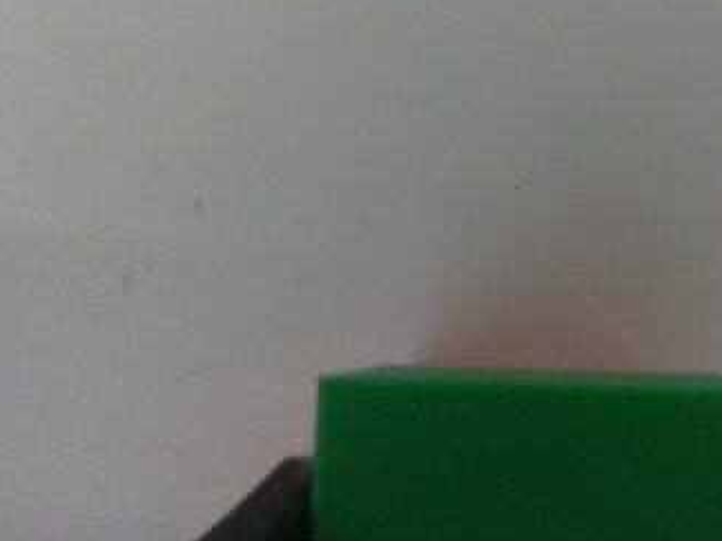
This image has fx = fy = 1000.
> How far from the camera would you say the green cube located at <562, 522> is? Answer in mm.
Roughly 97 mm
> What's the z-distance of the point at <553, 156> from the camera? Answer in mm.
Roughly 195 mm
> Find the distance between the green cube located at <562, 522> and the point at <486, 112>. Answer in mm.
Roughly 114 mm
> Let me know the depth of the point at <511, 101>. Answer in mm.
Roughly 196 mm
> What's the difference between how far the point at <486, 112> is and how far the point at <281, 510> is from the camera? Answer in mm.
Roughly 94 mm
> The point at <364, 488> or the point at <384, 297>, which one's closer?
The point at <364, 488>
